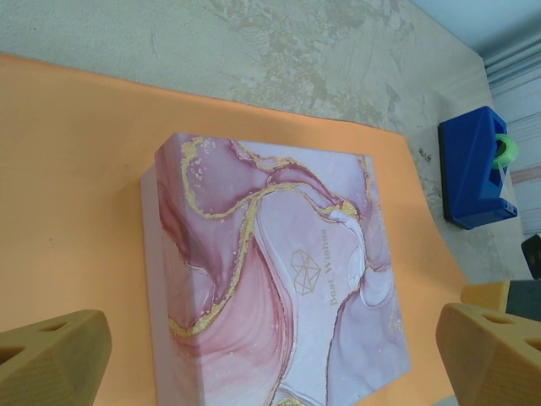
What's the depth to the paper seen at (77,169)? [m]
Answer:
Estimated at 0.189 m.
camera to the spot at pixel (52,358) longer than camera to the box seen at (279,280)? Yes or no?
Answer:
no
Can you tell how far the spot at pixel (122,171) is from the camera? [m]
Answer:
I'd say 0.204 m.
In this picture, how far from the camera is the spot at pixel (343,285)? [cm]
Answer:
Somewhere near 20.0 cm.
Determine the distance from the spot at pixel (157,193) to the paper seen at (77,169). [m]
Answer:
Estimated: 0.057 m.
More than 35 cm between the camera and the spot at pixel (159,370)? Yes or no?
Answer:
no
